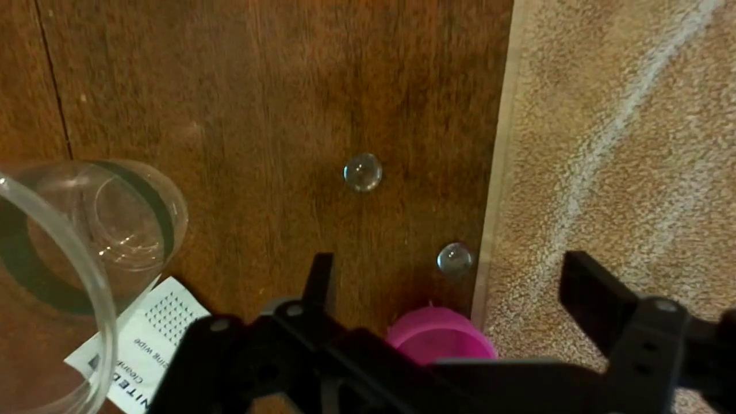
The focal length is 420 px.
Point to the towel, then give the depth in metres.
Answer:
(574, 144), 0.208 metres

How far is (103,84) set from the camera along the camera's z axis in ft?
0.655

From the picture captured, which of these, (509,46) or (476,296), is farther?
(476,296)

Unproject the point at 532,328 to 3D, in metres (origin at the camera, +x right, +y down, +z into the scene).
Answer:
(0.090, 0.066, 0.236)

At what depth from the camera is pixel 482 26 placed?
0.196m

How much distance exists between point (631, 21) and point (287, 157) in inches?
6.79

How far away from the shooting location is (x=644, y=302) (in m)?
0.118

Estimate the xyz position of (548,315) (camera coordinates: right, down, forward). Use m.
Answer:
(0.098, 0.058, 0.234)

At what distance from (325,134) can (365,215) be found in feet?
0.151

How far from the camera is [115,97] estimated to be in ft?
0.660

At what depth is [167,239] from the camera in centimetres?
18.1

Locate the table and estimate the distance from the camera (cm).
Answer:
(259, 104), 20.3 cm

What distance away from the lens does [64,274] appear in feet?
0.645

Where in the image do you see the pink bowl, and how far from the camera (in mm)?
[433, 320], 206 mm

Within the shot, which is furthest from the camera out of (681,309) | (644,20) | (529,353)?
(529,353)

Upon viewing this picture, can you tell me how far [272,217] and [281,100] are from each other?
59mm

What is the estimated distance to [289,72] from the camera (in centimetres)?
20.0

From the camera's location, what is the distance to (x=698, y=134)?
0.680 ft

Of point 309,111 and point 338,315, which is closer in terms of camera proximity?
point 309,111

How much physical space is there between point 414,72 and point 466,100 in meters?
0.029
